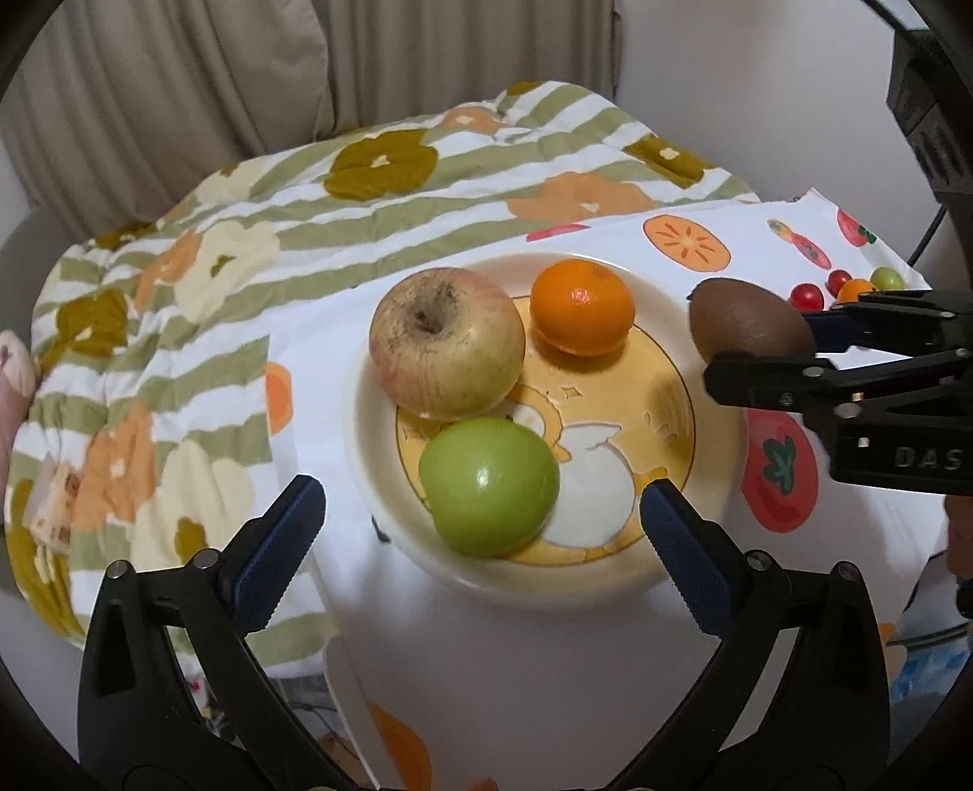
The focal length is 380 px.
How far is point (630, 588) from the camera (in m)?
0.117
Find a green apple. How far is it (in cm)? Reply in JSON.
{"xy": [488, 473], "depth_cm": 12.8}
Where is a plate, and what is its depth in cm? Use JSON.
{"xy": [626, 418], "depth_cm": 18.8}
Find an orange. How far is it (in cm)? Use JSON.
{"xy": [582, 308], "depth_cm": 17.9}
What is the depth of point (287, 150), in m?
0.770
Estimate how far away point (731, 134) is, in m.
0.751
